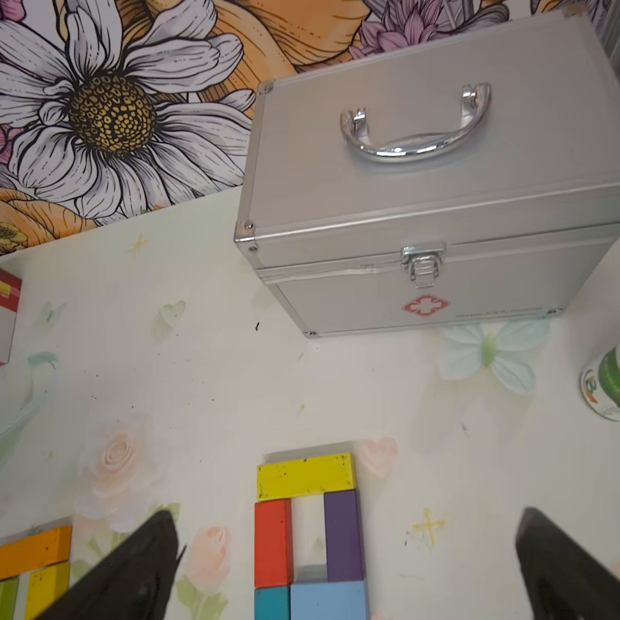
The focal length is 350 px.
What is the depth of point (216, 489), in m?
0.34
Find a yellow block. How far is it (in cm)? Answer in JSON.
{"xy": [304, 475], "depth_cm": 31.4}
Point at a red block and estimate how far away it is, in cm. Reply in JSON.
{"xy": [272, 542], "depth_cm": 29.8}
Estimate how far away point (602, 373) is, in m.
0.27
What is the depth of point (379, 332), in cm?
36.9
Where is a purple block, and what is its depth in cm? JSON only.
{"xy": [343, 536], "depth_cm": 28.9}
